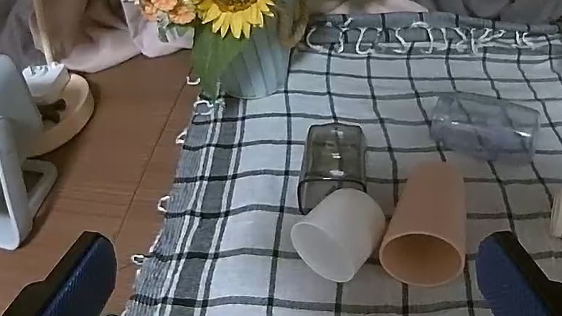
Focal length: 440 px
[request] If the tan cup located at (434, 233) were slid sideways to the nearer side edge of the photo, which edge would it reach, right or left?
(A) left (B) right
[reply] B
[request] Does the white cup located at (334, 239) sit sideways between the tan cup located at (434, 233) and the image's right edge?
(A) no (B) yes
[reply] A
